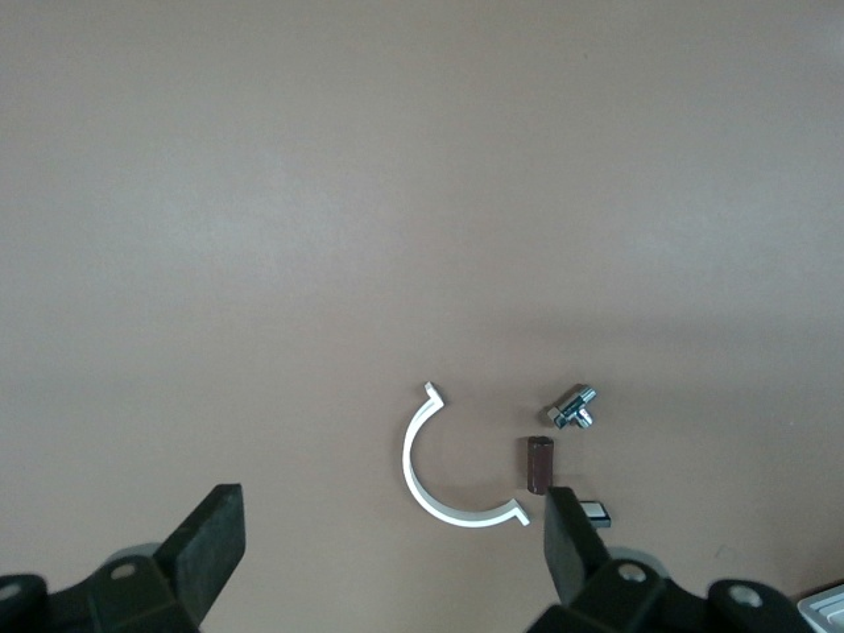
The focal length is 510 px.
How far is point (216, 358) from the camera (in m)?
0.592
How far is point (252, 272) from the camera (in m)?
0.581
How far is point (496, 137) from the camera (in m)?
0.566
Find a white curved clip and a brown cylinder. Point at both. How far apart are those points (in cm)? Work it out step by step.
White curved clip: at (511, 511), depth ≈ 59.4 cm
Brown cylinder: at (541, 447), depth ≈ 58.1 cm
Difference in the image plane ≈ 8.4 cm
Depth difference = 59.4 - 58.1 = 1.3 cm
Straight-line distance = √(difference in the image plane² + depth difference²) = √(8.4² + 1.3²) = 8.5 cm
